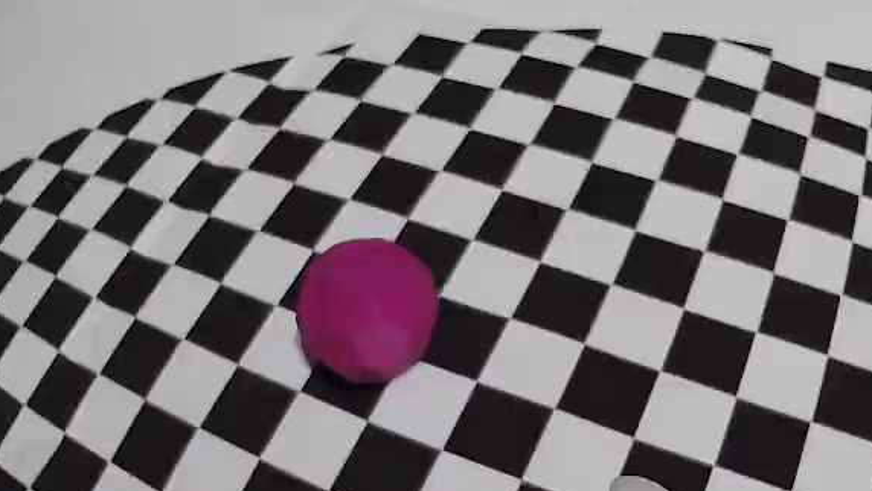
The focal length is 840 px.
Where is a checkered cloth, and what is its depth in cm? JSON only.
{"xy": [691, 244], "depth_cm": 22.6}
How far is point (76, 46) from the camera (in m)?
0.30
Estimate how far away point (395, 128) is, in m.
0.25
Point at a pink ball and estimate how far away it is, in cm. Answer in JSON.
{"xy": [369, 301], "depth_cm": 18.3}
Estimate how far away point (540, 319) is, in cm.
21.4
